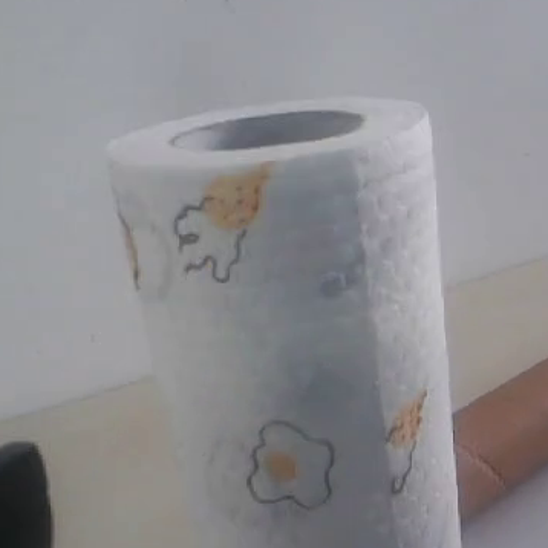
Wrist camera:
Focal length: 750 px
(1) The gripper is over the cardboard tube and must go to the roll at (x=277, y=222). Which way across the image should it move, right or left?
Solution: left
(2) Counting sideways only, which of the roll or the cardboard tube sits farther from the right side of the frame?
Solution: the roll
(3) If a loop walks image rows from top to bottom, which of the roll or the cardboard tube does it hit last?
Solution: the cardboard tube
(4) In a nearest-first ordering of the roll and the cardboard tube by distance from the camera, would placing the cardboard tube first be wrong or correct?
Solution: wrong
(5) With scissors working down from the picture's top, which of the cardboard tube or the roll do they reach first?
Solution: the roll
